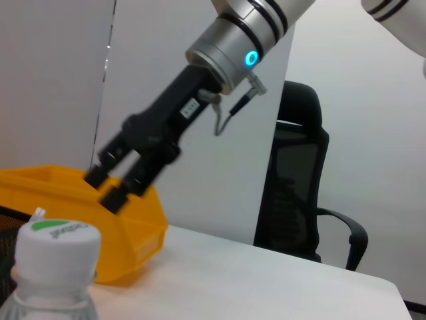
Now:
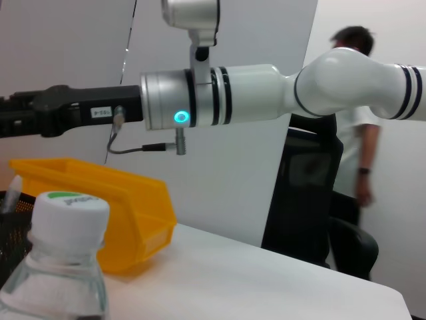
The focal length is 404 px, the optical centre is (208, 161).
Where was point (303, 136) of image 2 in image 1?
[290, 128]
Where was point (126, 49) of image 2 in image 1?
[108, 46]
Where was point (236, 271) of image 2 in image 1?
[231, 272]
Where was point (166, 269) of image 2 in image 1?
[159, 274]
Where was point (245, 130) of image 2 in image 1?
[233, 127]
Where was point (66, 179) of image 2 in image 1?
[51, 188]
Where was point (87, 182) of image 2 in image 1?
[73, 191]
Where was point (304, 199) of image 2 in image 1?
[292, 191]
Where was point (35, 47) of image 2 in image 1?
[11, 52]
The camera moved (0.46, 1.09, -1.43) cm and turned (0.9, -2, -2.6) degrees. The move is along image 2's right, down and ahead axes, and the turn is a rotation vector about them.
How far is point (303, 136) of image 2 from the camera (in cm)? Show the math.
Match in image 1: (290, 128)
Lens distortion: small
With the camera's turn undone = (290, 128) rotated by (-0.9, 2, 2.6) degrees = (306, 138)
Disparity in x = 306 - 303 = 3 px, too small to triangulate
Depth ≈ 190.6 cm
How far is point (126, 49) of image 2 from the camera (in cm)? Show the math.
Match in image 1: (108, 46)
Lens distortion: small
With the camera's turn undone = (108, 46) rotated by (-0.9, 2, 2.6) degrees = (128, 50)
Disparity in x = 128 - 126 = 2 px, too small to triangulate
Depth ≈ 91.9 cm
